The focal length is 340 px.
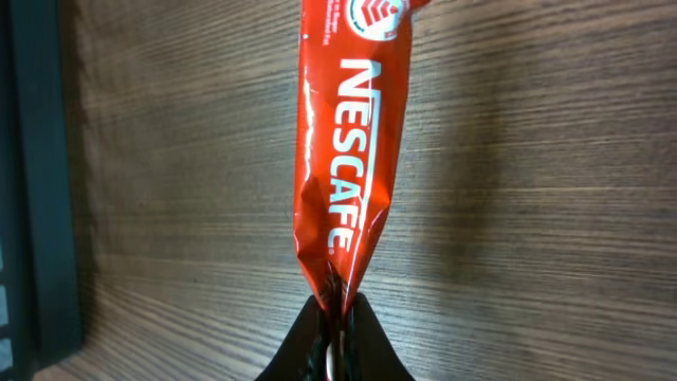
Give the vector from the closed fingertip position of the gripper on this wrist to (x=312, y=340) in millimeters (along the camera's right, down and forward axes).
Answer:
(-4, -4, -28)

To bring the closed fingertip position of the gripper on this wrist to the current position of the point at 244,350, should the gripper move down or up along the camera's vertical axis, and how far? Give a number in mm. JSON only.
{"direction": "down", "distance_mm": 52}

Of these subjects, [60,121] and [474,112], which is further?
[60,121]

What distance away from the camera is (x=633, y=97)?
96mm

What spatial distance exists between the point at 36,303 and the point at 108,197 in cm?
9.3

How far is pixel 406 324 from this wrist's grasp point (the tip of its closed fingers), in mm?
53

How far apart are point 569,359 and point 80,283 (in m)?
0.324

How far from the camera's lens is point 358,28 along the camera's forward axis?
0.248 feet

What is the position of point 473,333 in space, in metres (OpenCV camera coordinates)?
(0.048, 0.051, 0.123)

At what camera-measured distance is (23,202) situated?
0.771 ft

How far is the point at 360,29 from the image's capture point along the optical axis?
7.6 cm

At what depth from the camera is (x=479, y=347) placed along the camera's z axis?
123 millimetres

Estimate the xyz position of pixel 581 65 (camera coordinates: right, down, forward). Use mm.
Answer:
(72, -38, 102)

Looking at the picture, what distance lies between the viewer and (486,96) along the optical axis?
0.115 meters

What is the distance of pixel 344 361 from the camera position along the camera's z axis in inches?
3.18

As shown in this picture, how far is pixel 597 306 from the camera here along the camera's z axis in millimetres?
104

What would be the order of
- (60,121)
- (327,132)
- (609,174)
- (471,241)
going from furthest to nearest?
(60,121) > (471,241) > (609,174) > (327,132)

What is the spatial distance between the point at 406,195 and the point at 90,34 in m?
0.250

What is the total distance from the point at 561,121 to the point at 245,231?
0.467 ft

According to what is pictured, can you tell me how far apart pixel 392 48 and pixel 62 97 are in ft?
0.960

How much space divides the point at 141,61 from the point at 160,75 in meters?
0.022

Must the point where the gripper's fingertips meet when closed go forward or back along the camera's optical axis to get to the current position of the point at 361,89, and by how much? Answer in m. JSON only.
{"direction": "back", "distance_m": 0.019}

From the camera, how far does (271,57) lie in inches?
6.27

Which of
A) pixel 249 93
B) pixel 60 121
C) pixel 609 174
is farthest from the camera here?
pixel 60 121

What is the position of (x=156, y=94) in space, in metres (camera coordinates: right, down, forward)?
(-0.110, -0.058, 0.205)

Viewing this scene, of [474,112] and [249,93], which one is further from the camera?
[249,93]

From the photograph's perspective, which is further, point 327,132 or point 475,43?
point 475,43
